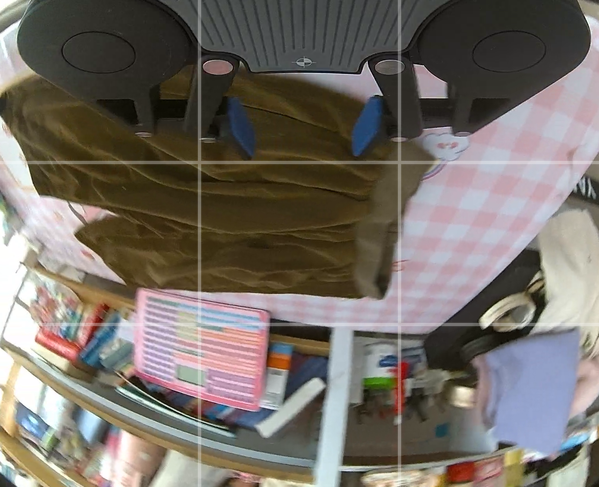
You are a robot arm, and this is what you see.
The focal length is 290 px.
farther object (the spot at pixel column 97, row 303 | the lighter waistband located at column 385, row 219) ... The spot at pixel column 97, row 303.
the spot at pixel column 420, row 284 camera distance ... 0.392 meters.
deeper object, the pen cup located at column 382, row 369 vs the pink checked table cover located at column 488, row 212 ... The pen cup.
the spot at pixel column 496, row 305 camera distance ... 0.356 meters.
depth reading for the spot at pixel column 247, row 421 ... 0.541 meters.
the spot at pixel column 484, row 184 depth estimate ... 0.232 meters.
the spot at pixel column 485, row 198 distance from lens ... 0.245 meters.
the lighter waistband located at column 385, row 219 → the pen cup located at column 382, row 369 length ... 0.442 meters.
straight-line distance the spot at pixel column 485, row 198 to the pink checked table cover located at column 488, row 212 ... 0.023 meters.
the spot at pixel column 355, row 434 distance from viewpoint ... 0.674 meters.
